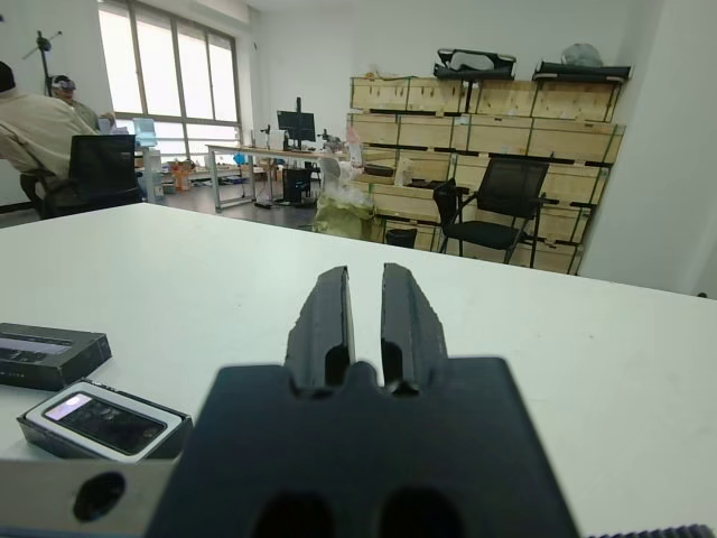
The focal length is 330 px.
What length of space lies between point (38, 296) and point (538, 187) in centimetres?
243.0

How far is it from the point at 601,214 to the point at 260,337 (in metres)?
2.54

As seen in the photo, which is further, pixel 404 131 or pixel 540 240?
pixel 404 131

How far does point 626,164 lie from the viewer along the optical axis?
204.8cm

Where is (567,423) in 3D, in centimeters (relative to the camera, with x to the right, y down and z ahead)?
(16.3, 11.2, 27.4)

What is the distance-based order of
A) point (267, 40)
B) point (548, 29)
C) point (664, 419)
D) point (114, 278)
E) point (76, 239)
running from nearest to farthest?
point (664, 419)
point (114, 278)
point (76, 239)
point (548, 29)
point (267, 40)

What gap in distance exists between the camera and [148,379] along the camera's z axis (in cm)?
29.1

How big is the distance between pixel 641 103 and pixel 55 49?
5180 mm

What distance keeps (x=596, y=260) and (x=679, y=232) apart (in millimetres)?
464

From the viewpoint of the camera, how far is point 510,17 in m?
2.56

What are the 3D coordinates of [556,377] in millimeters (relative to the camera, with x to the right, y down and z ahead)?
(184, 89, 330)

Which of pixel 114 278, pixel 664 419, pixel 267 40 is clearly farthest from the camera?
pixel 267 40

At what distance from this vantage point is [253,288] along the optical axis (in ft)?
1.56

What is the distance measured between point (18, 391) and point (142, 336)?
10.5 cm

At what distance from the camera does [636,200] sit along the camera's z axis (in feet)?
6.78

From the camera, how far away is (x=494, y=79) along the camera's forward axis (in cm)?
254.7

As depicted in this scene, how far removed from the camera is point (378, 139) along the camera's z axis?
10.189 ft

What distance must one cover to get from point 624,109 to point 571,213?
71.4 cm

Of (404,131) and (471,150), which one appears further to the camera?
(404,131)

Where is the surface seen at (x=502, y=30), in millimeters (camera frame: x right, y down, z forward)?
(1042, -2027, 2595)

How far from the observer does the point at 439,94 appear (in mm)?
2782

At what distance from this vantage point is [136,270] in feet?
1.66

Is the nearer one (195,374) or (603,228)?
(195,374)
